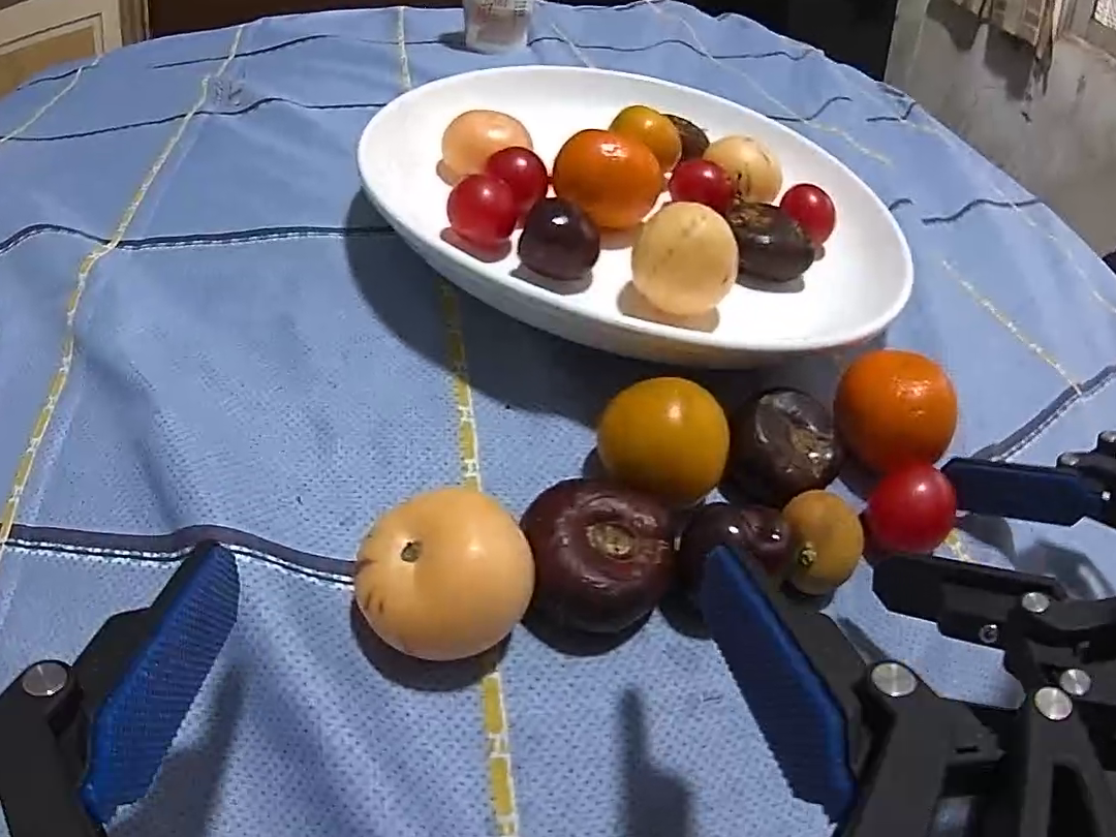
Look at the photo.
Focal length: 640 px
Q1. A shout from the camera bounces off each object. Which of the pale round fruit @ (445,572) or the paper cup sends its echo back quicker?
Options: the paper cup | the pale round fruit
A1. the pale round fruit

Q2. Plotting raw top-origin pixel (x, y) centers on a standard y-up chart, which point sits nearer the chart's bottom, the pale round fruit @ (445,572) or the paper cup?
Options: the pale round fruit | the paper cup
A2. the paper cup

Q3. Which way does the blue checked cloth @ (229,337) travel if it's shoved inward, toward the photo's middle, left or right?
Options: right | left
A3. right

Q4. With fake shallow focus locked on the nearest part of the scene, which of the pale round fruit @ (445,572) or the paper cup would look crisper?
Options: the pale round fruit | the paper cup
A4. the pale round fruit

